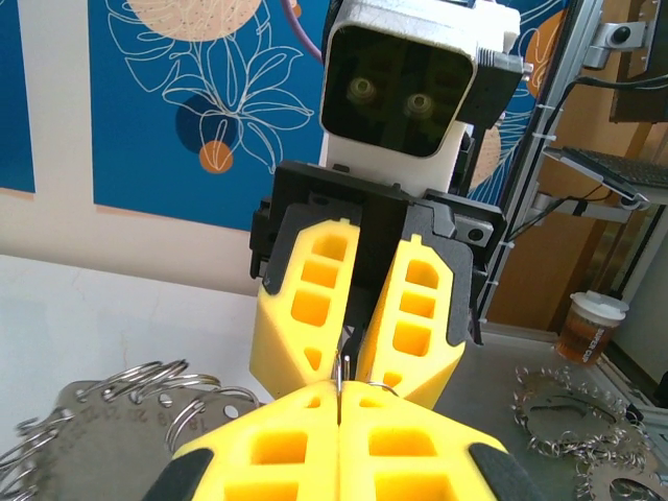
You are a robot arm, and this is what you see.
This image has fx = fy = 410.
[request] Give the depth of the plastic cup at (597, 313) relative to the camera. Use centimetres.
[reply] 75.6
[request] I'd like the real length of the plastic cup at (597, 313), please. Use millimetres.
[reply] 142
